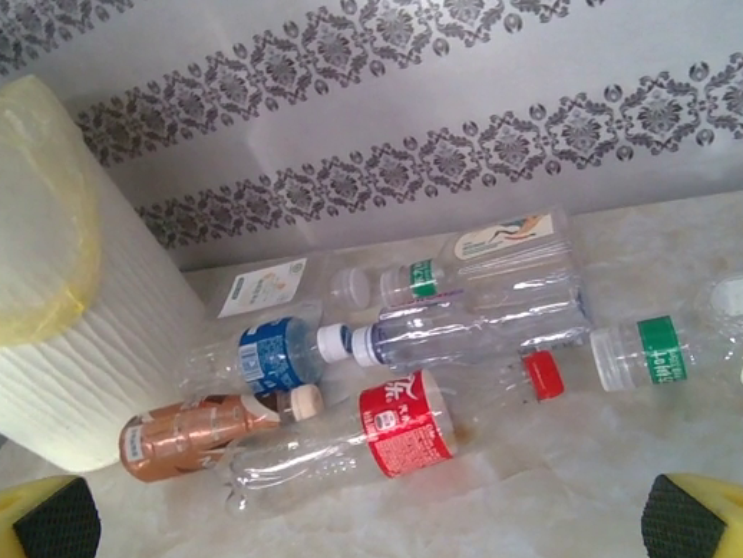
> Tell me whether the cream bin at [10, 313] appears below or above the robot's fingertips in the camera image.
Above.
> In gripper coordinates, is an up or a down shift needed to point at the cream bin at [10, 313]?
Down.
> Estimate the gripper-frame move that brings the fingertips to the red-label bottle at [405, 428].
0.9 inches to the right, 6.2 inches down, 8.3 inches forward.
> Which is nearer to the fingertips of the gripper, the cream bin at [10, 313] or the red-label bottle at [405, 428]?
The red-label bottle.
